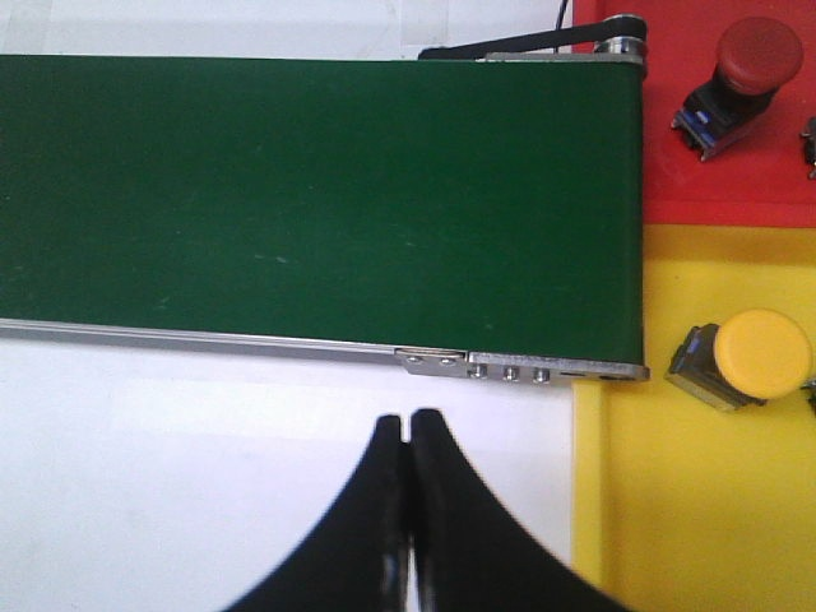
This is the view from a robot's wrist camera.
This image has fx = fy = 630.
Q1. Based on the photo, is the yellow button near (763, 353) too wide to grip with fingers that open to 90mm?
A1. Nope

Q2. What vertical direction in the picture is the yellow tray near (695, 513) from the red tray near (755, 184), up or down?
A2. Down

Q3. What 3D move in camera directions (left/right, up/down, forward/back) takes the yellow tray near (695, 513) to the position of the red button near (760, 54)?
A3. Right: 19mm, up: 222mm and back: 25mm

